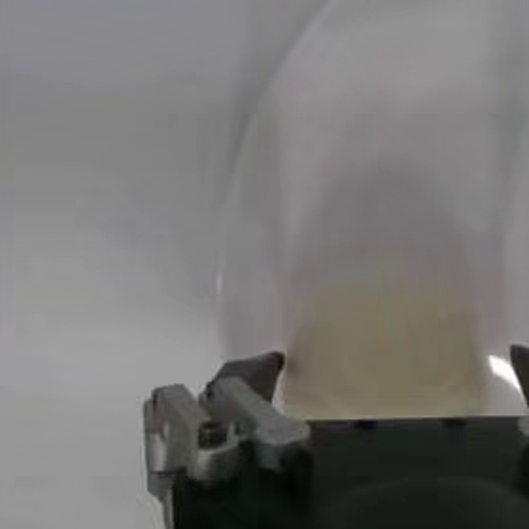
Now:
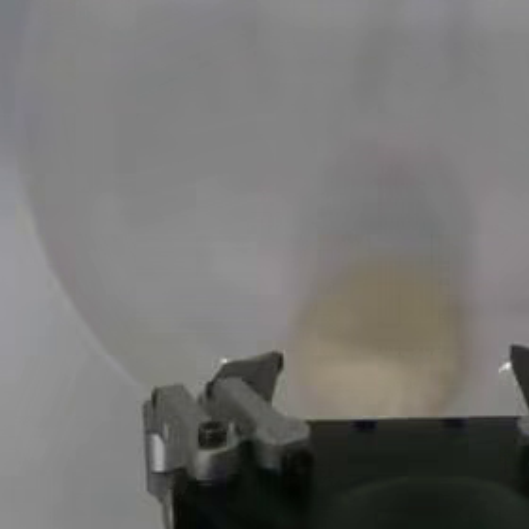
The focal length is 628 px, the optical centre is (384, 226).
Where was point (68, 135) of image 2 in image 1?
[271, 288]
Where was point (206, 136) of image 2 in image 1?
[425, 289]
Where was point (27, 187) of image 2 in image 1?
[225, 344]
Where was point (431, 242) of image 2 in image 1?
out of view
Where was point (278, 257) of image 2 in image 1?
hidden
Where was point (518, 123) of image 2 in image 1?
out of view
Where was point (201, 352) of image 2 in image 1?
out of view
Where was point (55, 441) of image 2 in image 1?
out of view
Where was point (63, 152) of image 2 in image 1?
[265, 307]
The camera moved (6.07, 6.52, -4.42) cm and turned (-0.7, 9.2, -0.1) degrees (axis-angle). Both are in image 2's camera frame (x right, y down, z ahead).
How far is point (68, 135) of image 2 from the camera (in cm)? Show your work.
Same point in image 1: (271, 288)
Lens distortion: small
With the camera's turn undone = (271, 288) rotated by (0.7, -9.2, 0.1) degrees = (163, 282)
Parallax in y = 282 - 135 = 147 px
Pixels from centre = 282 - 226 = 56 px
Depth = (focal length · move down - pixels from centre · move ahead) / parallax = (628 · 6.52 - 56 · (-4.42)) / 147 = (4094.56 - (-247.52)) / 147 = 4342.08 / 147 = 29.5 cm
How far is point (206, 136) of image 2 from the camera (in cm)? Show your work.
Same point in image 1: (425, 289)
Lens distortion: small
With the camera's turn undone = (425, 289) rotated by (0.7, -9.2, 0.1) degrees = (324, 281)
Parallax in y = 281 - 136 = 145 px
Pixels from centre = 281 - 226 = 55 px
Depth = (focal length · move down - pixels from centre · move ahead) / parallax = (628 · 6.52 - 55 · (-4.42)) / 145 = (4094.56 - (-243.1)) / 145 = 4337.66 / 145 = 29.9 cm
